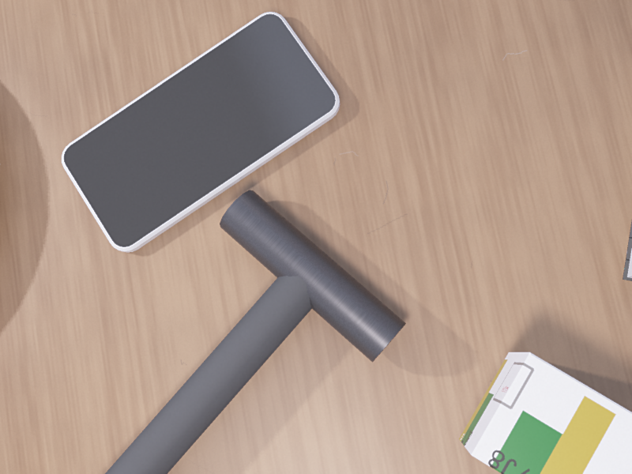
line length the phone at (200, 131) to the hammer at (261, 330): 4.7 in
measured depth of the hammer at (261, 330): 15.5 in
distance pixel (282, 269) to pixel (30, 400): 6.4 in
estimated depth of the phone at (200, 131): 16.9 in
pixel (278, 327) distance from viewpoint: 15.5 in
